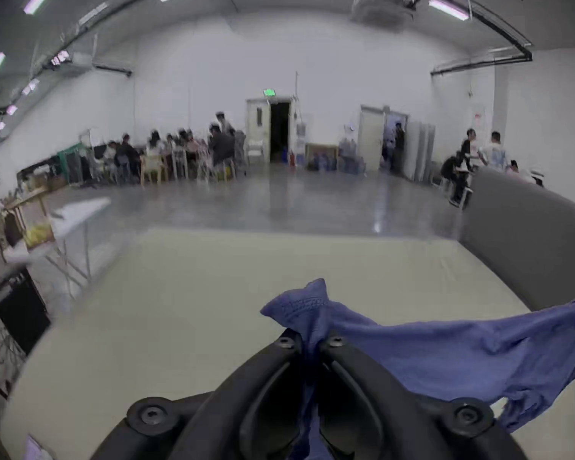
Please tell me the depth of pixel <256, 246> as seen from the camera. Roughly 3.5 ft.
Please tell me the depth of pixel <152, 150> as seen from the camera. Roughly 13.1 ft.
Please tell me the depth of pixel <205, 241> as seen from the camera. Roughly 3.6 ft.
